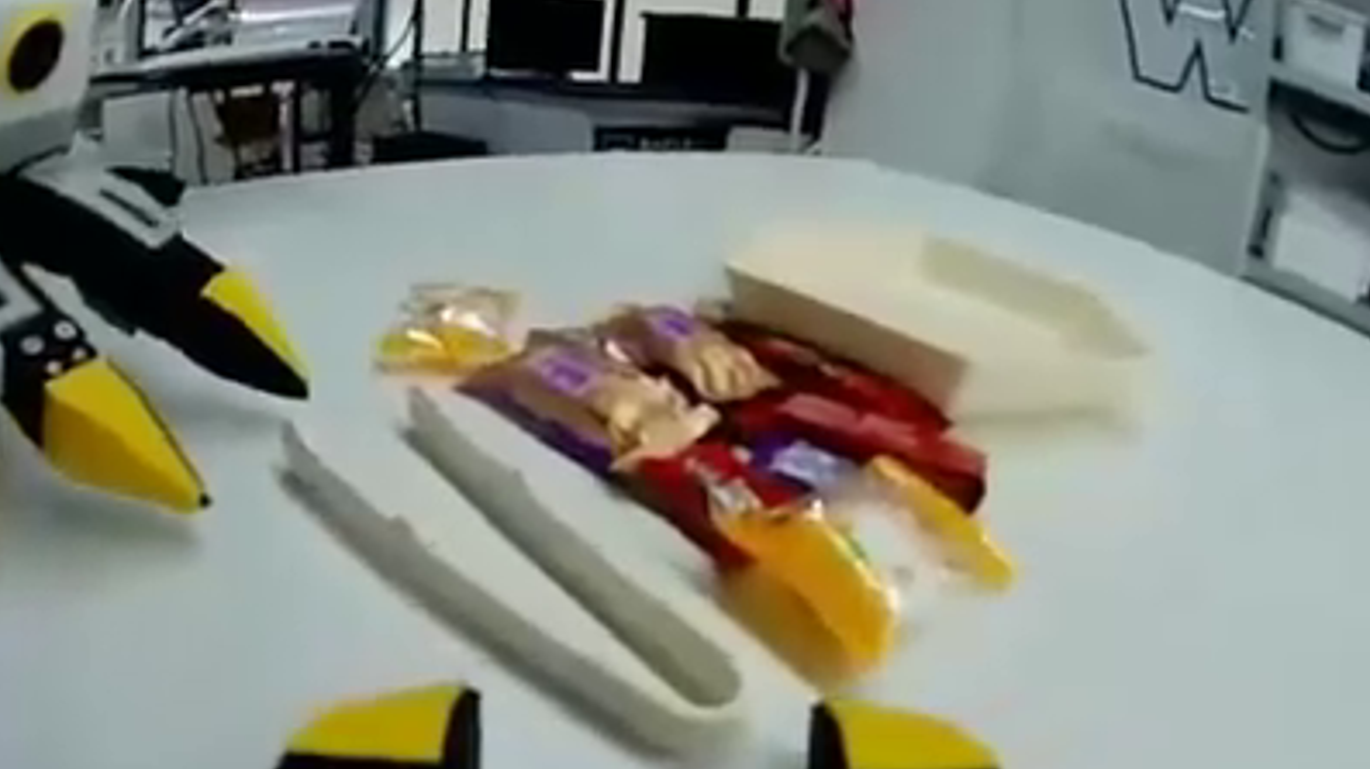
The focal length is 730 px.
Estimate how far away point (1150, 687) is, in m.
0.133
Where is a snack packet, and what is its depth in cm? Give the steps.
Pixel: (453, 329)
Edge pixels: (396, 326), (509, 332)
Size in the image = √((509 - 396)² + (332 - 326)²) = 113 px
Actual size ≈ 4.5 cm
Depth = focal length · actual size / size in the image = 730 · 4.5 / 113 = 29.1 cm
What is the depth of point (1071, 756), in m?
0.117
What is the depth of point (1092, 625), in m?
0.156
